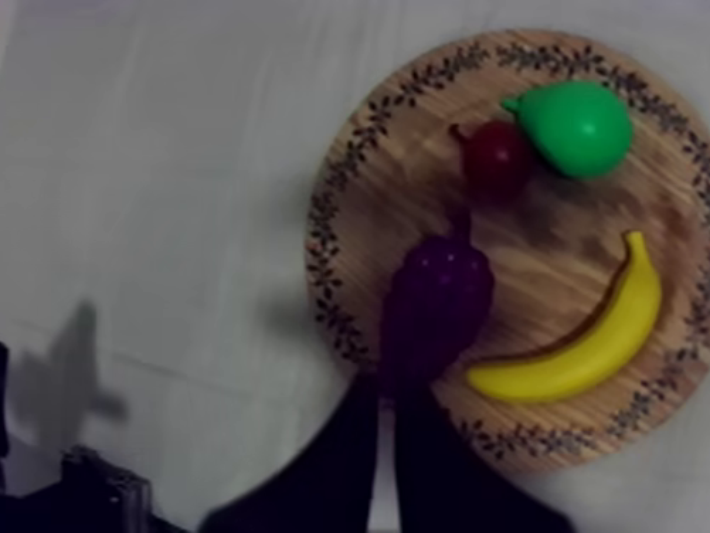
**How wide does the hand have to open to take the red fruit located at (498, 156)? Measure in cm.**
4.7 cm

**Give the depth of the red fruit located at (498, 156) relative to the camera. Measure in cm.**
33.5 cm

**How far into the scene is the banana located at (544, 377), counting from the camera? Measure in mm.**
329 mm

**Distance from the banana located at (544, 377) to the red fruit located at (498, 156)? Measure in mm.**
140 mm

